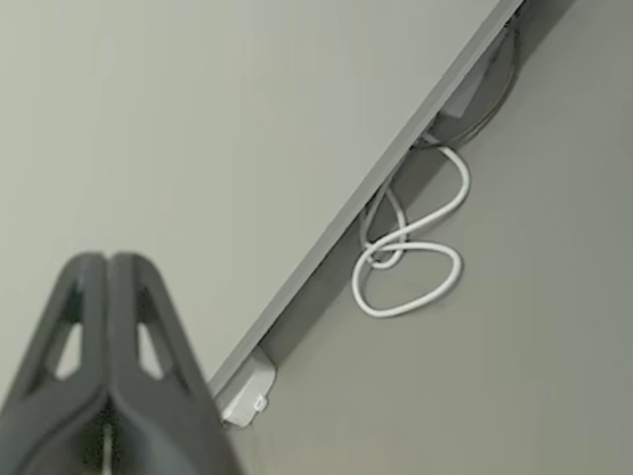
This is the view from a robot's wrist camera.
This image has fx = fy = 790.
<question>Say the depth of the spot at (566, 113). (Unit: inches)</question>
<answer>30.5 in</answer>
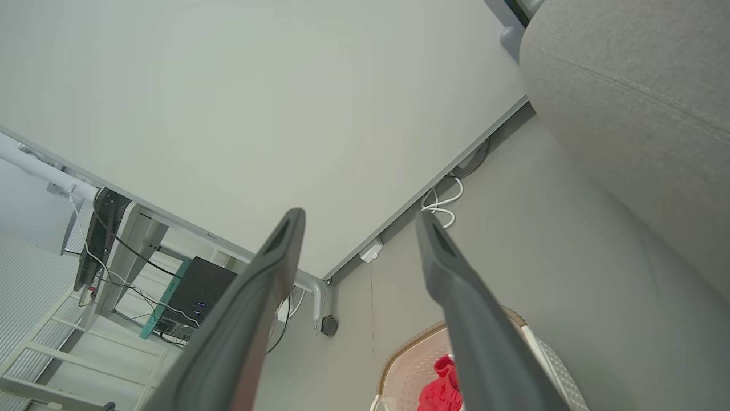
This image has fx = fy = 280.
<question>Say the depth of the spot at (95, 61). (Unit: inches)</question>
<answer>22.8 in</answer>
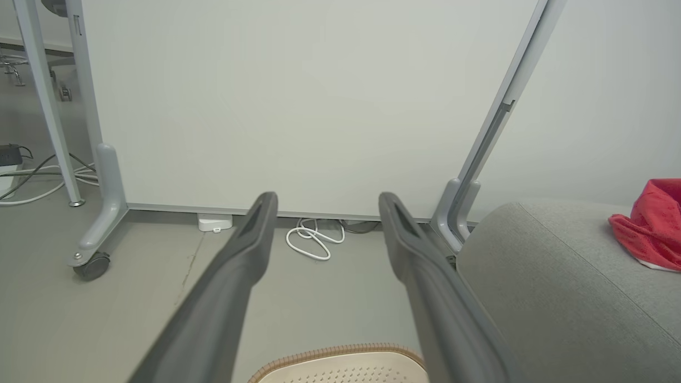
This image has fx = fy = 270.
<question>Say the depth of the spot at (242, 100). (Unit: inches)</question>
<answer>23.7 in</answer>
